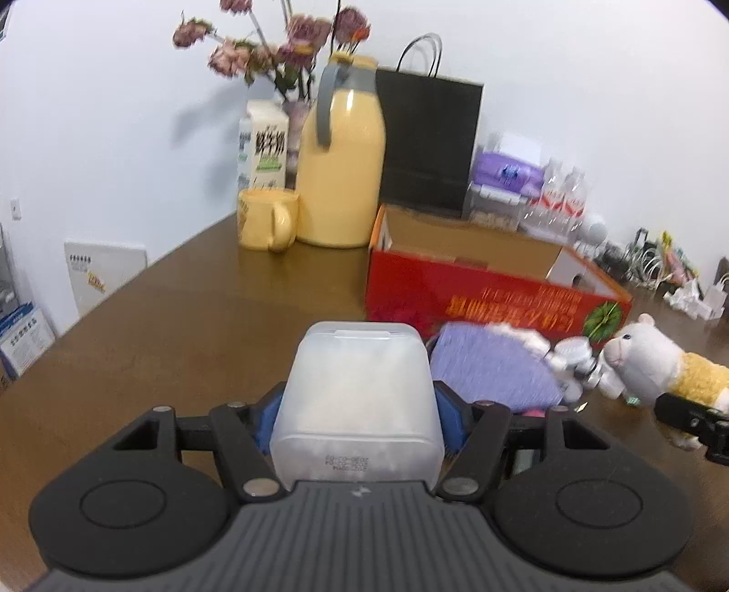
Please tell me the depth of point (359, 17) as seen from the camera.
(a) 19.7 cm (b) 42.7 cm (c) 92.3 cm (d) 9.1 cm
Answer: (b)
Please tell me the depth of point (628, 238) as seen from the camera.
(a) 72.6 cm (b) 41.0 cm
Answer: (a)
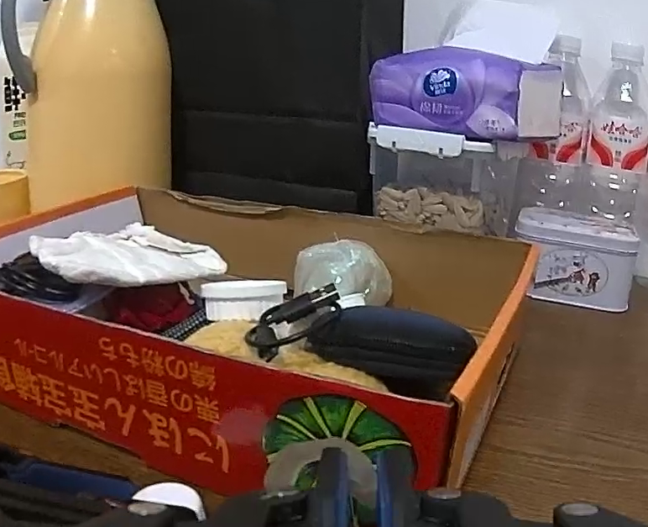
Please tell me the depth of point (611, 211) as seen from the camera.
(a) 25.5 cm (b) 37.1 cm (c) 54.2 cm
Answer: (c)
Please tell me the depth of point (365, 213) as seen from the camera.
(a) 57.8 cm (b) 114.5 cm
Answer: (a)
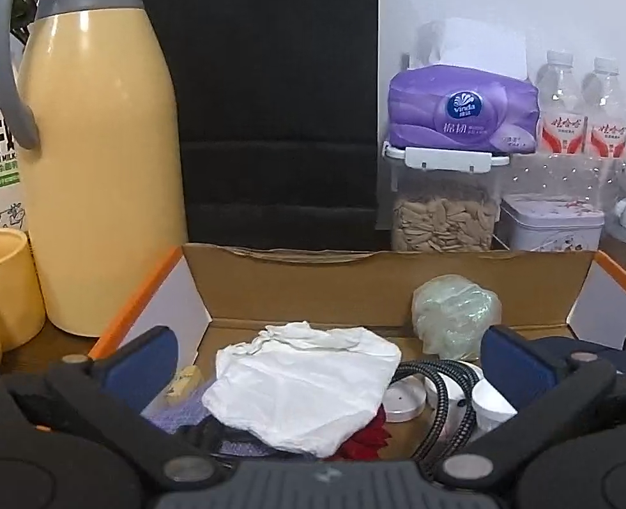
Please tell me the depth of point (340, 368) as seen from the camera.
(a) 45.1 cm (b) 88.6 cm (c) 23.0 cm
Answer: (c)
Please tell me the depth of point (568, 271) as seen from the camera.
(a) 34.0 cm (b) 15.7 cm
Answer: (a)
